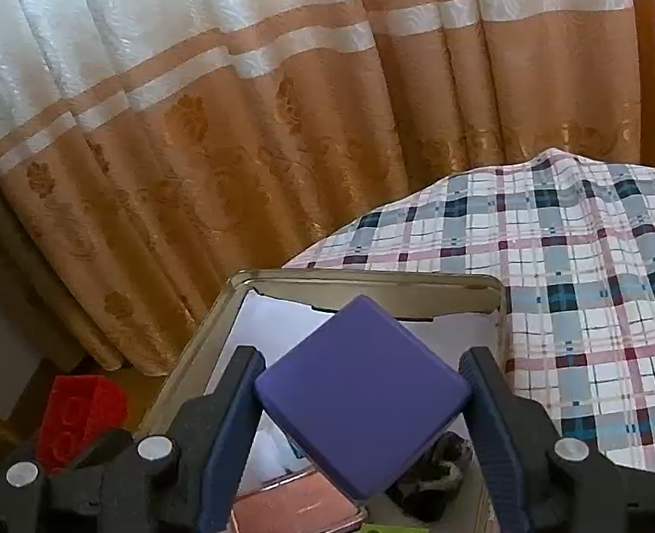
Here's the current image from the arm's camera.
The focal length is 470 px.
Question: From where this photo was taken, how far away is the red brick? In cm, please.
Answer: 16.7 cm

Question: pink flat case visible? (yes/no)
Answer: Yes

